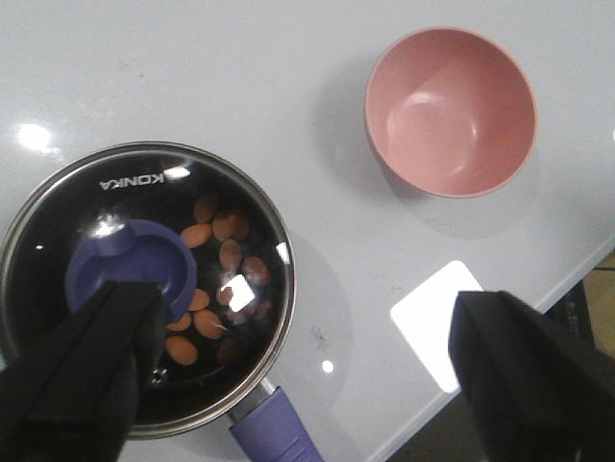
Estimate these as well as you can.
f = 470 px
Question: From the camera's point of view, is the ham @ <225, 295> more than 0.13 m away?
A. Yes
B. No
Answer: A

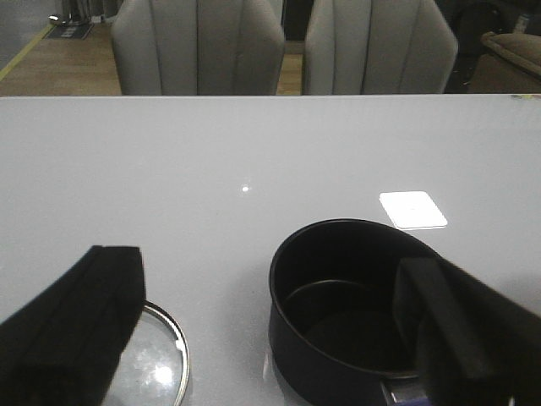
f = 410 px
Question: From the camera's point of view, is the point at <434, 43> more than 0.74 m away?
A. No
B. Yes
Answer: B

